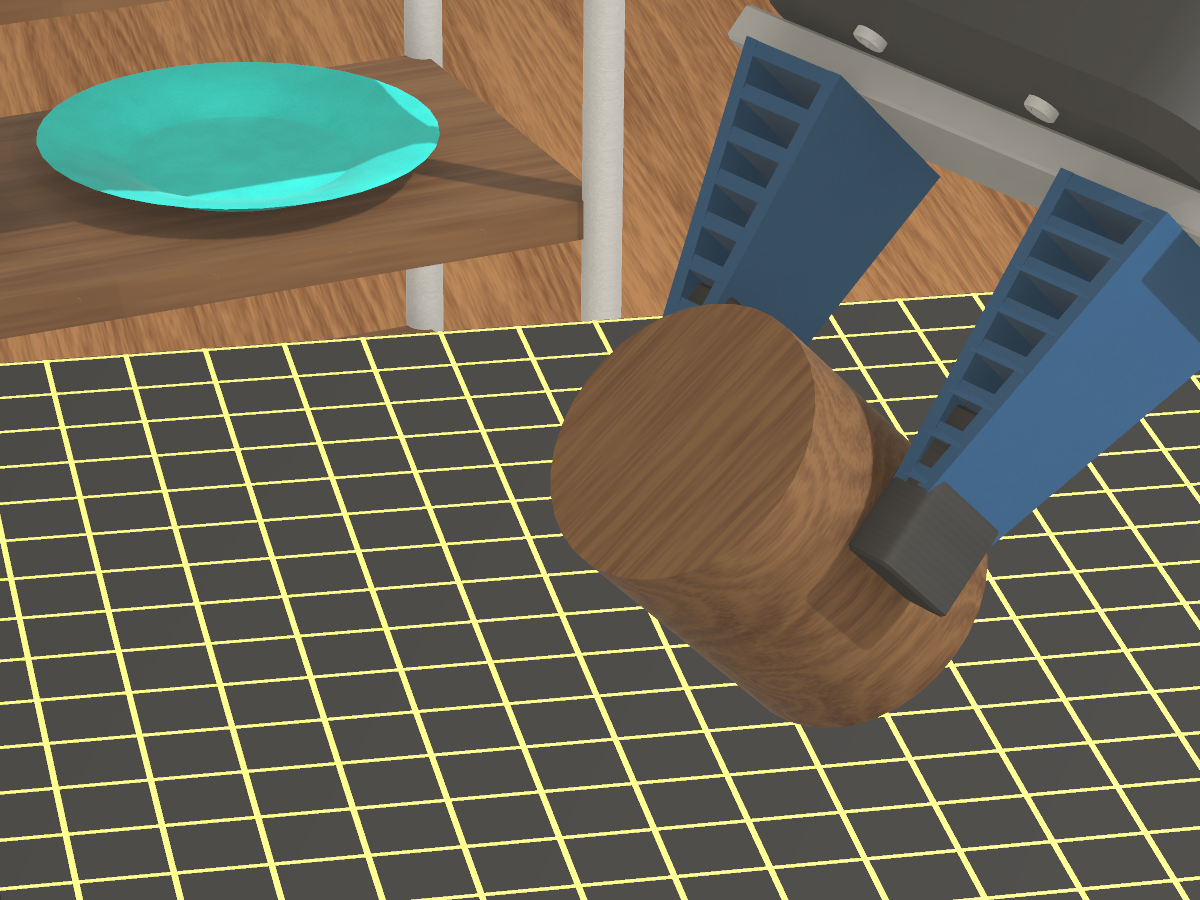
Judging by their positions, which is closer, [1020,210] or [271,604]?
[271,604]

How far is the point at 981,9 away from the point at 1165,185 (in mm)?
36

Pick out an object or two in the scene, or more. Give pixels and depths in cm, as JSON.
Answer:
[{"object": "cylinder", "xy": [749, 514], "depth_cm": 66.9}]

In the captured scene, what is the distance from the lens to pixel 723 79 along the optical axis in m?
3.51

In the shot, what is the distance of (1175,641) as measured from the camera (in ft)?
3.03

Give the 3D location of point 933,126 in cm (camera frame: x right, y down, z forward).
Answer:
(4.7, -4.6, 70.5)

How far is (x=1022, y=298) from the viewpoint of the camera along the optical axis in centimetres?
68.1

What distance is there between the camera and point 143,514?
3.178ft

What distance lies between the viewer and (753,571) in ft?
2.21

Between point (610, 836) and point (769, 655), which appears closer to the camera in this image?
point (769, 655)

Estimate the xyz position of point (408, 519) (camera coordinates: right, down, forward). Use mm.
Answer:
(-37, 13, 968)

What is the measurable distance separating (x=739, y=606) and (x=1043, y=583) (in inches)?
10.82

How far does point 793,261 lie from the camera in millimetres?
717

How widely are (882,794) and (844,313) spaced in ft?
0.69

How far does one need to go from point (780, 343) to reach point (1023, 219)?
8.585 feet

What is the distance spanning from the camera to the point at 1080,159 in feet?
2.25

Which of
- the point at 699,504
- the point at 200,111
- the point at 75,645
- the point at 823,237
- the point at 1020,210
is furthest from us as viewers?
the point at 1020,210

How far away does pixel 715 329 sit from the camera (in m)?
0.69
